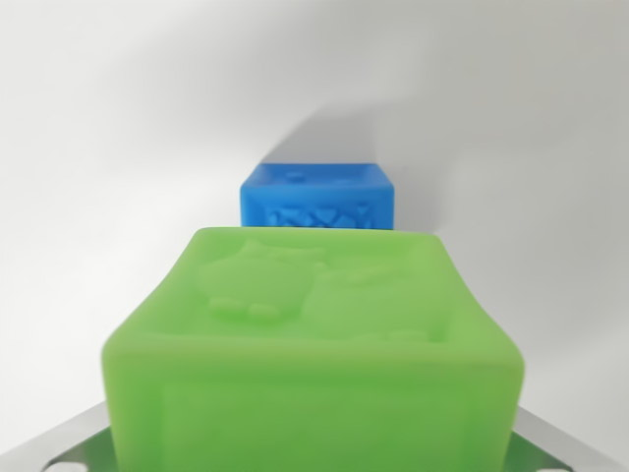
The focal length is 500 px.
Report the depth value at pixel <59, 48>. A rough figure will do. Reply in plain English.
The camera is 21 cm from pixel <59, 48>.
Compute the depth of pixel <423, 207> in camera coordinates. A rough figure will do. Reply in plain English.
That's 22 cm.
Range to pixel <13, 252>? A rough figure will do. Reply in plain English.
It's 23 cm away.
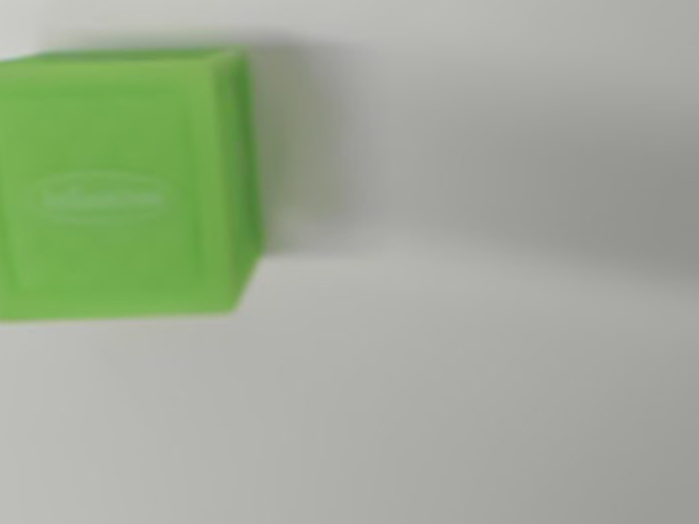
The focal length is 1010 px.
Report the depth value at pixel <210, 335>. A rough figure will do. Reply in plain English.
The camera is 28 cm from pixel <210, 335>.
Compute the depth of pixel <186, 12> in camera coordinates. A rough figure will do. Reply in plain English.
That's 26 cm.
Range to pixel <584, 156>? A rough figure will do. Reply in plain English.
It's 27 cm away.
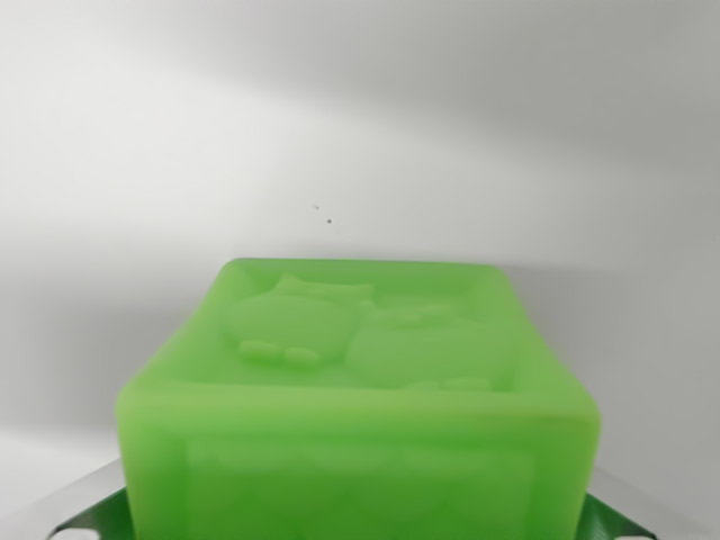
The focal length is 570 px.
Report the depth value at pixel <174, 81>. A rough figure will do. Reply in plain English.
The camera is 10 cm from pixel <174, 81>.
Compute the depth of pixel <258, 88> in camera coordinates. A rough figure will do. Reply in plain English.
That's 10 cm.
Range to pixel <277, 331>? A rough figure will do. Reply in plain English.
It's 8 cm away.
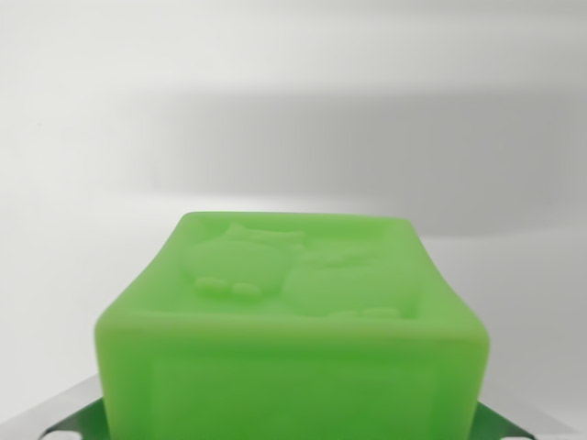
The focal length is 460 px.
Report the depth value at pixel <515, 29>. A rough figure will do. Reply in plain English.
The camera is 20 cm from pixel <515, 29>.
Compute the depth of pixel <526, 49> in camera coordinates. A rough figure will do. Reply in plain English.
That's 20 cm.
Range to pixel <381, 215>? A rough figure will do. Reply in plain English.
It's 22 cm away.
